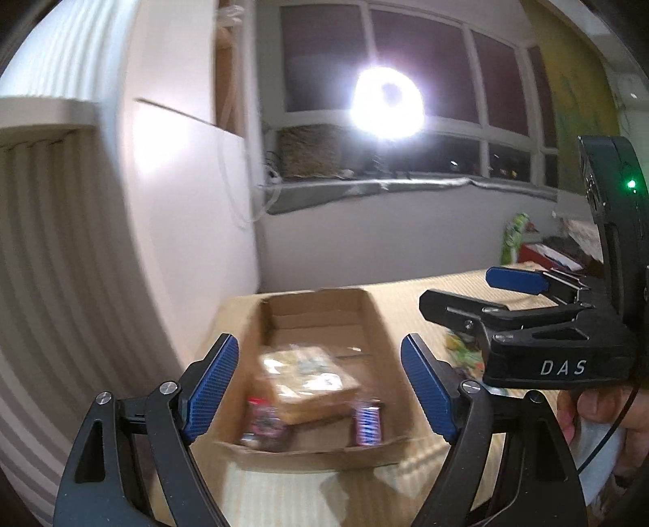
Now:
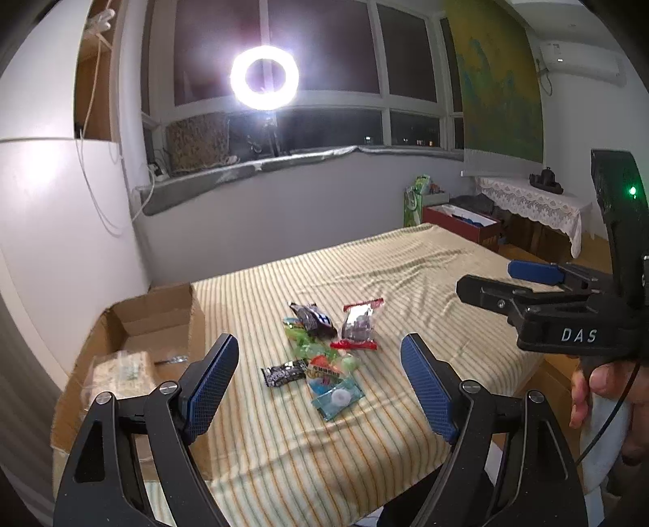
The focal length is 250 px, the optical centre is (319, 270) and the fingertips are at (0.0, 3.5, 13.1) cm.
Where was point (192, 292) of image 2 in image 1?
[368, 296]
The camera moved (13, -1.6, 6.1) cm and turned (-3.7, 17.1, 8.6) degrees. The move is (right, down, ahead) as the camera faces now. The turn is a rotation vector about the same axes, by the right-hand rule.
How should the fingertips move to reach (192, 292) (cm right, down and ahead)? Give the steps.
Match in image 1: (368, 296)
Lens distortion: too large to triangulate
Depth: about 28.7 cm
Right of the camera: about -16.1 cm
Down from the camera: about 2.9 cm
From the fingertips = (right, down, depth) - fingertips = (-16.1, 2.9, 28.7) - (0.0, 3.5, 13.1) = (-16.1, -0.6, 15.6) cm
Between the fingers? no
